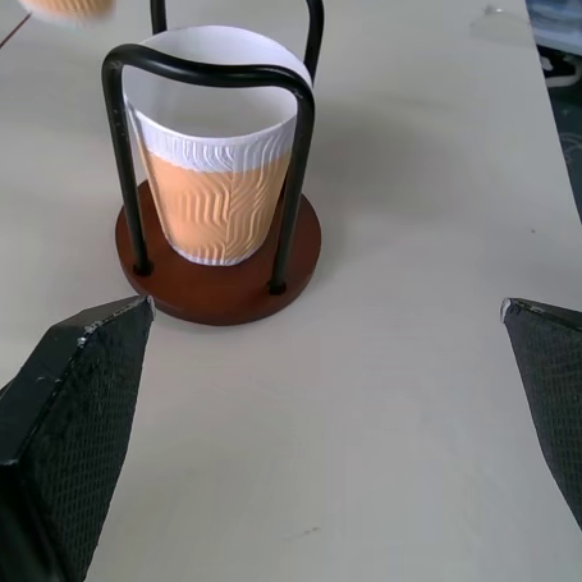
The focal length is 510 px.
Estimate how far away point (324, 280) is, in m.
0.26
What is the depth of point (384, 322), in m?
0.25
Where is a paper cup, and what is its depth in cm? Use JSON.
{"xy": [212, 143], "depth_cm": 17.3}
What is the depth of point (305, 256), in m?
0.26
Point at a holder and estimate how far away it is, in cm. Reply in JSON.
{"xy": [207, 294], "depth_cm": 23.7}
